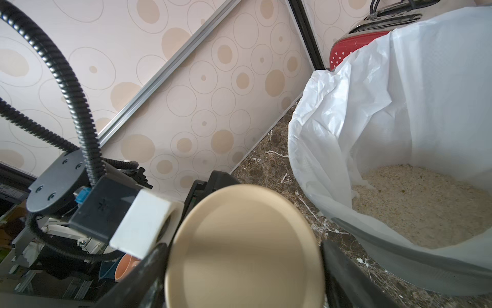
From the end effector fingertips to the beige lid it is 0.009 m.
